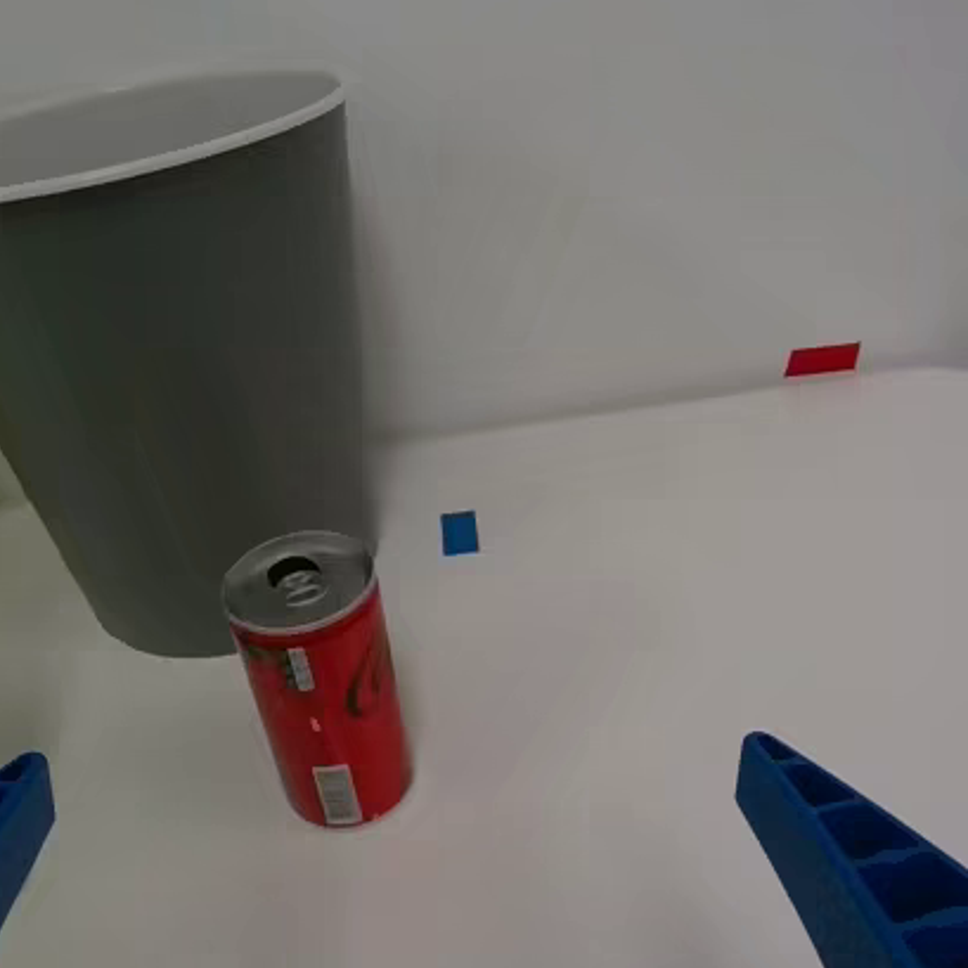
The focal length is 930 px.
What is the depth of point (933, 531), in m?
0.439
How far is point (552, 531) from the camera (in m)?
0.482
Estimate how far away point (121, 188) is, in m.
0.301
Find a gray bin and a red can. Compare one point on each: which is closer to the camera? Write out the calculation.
Gray bin: at (152, 372), depth ≈ 34.8 cm
Red can: at (323, 680), depth ≈ 30.2 cm
Comparison: 30.2 < 34.8
Closer: red can
